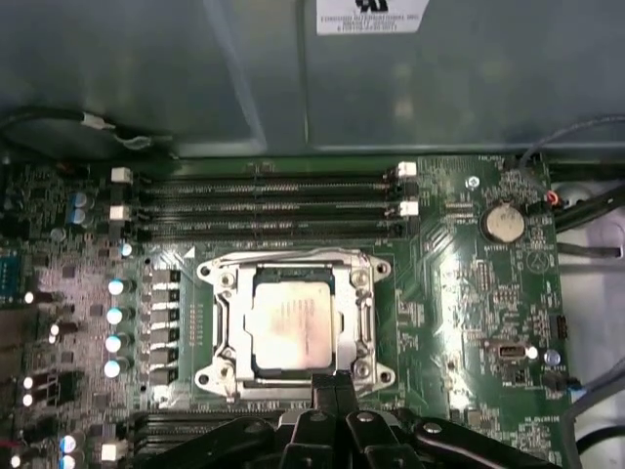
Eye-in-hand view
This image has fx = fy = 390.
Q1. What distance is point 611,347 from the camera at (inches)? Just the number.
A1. 8.5

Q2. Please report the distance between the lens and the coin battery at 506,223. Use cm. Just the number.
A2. 20.4

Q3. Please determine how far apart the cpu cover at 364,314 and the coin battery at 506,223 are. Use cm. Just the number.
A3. 8.9

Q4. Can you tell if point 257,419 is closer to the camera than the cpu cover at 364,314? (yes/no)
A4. Yes

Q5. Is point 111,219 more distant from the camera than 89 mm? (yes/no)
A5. Yes

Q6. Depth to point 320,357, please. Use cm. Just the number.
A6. 19.4

